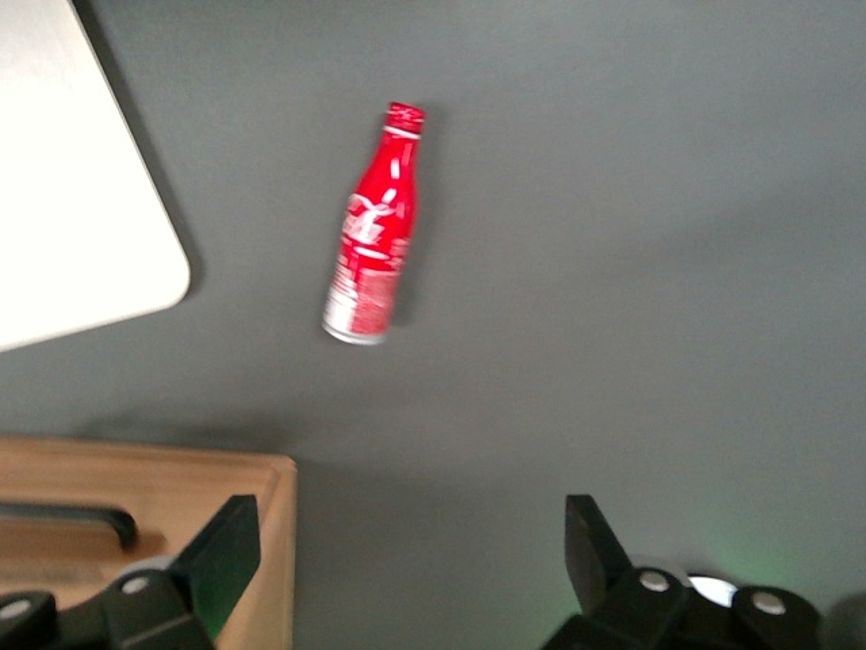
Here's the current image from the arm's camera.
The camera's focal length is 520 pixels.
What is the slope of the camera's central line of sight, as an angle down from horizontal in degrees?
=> 68
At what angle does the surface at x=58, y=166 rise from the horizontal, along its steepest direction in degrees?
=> 1
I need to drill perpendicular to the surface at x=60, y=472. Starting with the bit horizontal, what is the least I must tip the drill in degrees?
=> 1
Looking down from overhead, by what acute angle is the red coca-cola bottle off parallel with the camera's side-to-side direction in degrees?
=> 74
